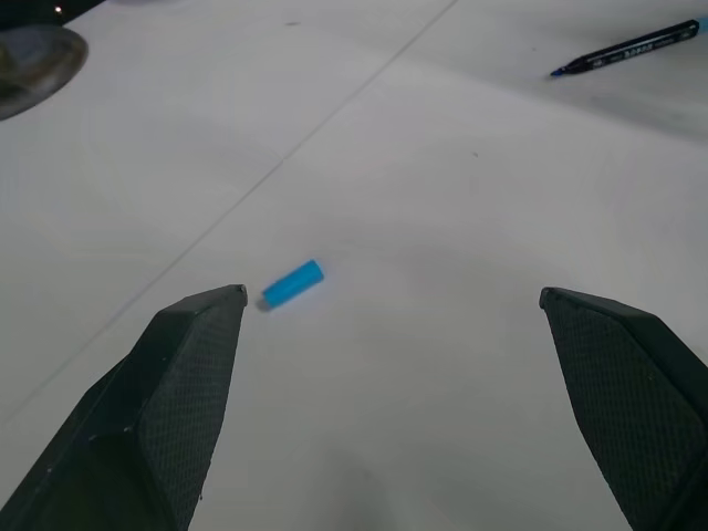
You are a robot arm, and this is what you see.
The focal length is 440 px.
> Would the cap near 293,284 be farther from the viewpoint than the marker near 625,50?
No.
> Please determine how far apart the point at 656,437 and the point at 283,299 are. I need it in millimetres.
180 mm.
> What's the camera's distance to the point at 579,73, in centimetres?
28.9 cm.
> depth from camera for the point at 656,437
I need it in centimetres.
6.4 cm.
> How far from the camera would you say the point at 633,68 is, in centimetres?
28.3 cm.
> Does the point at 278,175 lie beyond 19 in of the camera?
No.
